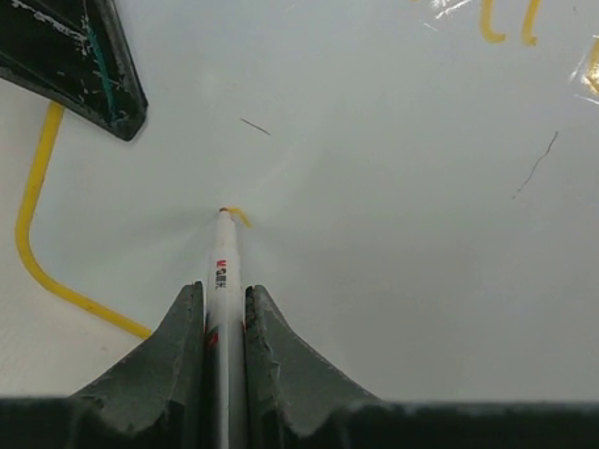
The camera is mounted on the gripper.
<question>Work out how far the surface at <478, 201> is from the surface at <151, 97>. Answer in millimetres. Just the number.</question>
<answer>118</answer>
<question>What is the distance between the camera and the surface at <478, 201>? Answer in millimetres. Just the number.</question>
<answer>201</answer>
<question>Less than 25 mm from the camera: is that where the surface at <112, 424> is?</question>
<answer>no</answer>
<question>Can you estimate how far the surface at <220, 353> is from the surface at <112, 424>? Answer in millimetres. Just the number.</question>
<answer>80</answer>
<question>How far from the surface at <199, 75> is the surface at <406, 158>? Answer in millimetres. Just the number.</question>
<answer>76</answer>
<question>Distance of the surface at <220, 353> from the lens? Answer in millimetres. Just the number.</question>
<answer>119</answer>
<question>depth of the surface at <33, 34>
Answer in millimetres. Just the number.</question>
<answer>172</answer>
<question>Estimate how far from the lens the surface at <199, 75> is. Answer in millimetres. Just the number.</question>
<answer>191</answer>
